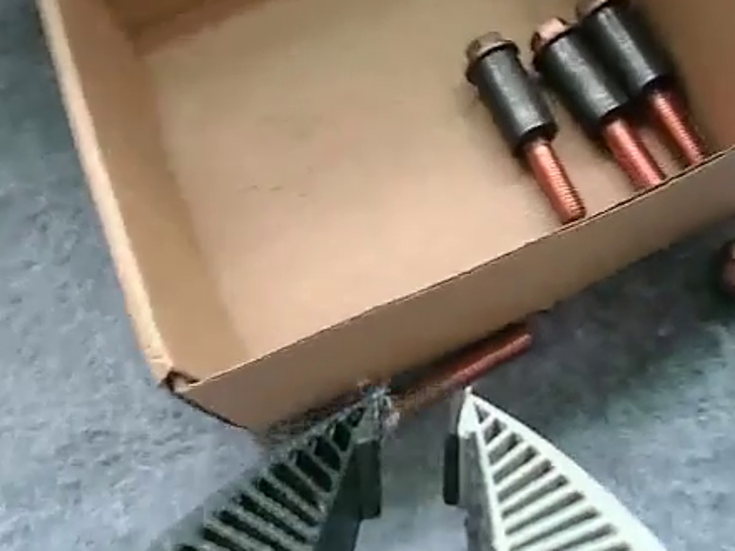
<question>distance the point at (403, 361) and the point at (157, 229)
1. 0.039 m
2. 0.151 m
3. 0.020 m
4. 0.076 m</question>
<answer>4. 0.076 m</answer>
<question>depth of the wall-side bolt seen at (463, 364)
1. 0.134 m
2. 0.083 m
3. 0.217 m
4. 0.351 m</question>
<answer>3. 0.217 m</answer>
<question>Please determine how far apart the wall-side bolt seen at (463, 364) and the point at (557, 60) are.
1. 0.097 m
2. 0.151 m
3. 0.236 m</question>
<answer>1. 0.097 m</answer>
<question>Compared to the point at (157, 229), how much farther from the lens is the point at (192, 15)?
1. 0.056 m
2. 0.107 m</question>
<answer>1. 0.056 m</answer>
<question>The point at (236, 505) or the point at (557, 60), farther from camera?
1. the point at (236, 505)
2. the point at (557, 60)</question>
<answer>2. the point at (557, 60)</answer>
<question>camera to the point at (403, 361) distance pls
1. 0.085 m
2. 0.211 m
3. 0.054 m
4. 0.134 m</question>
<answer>2. 0.211 m</answer>
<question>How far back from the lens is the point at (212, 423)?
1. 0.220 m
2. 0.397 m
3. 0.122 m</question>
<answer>1. 0.220 m</answer>
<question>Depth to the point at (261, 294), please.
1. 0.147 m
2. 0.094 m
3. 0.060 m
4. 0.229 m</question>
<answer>4. 0.229 m</answer>
